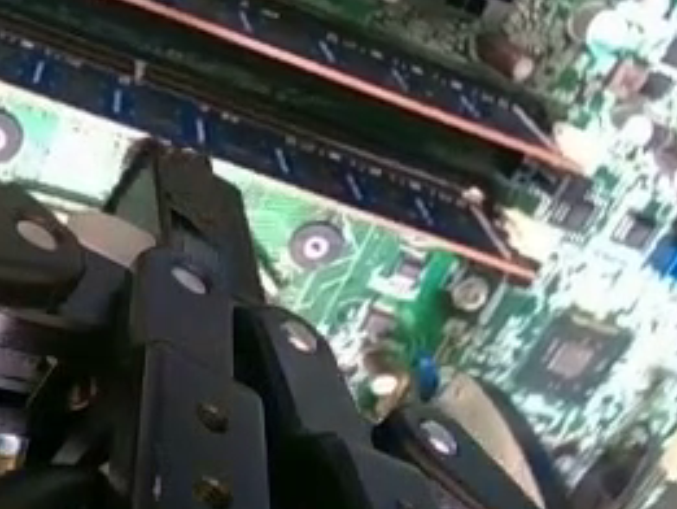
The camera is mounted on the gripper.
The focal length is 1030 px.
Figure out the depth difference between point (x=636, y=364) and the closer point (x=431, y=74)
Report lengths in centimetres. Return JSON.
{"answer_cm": 5.9}
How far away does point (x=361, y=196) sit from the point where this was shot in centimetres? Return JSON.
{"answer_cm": 19.7}
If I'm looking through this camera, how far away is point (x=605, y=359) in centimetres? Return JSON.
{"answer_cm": 26.4}
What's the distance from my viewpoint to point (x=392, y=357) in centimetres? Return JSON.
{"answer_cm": 25.1}
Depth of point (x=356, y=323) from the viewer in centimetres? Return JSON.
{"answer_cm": 24.6}
